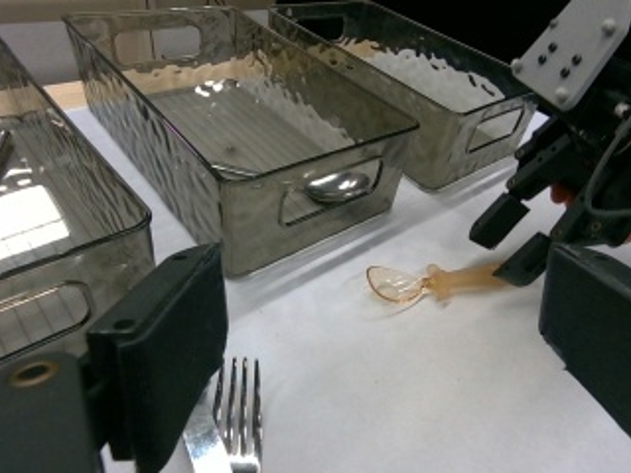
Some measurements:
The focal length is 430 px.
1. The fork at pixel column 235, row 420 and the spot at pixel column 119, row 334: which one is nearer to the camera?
spot at pixel column 119, row 334
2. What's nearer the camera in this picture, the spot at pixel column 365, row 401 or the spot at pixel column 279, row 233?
spot at pixel column 365, row 401
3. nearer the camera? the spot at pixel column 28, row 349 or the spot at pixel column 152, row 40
spot at pixel column 28, row 349
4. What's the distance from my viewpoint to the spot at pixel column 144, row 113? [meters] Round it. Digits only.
0.28
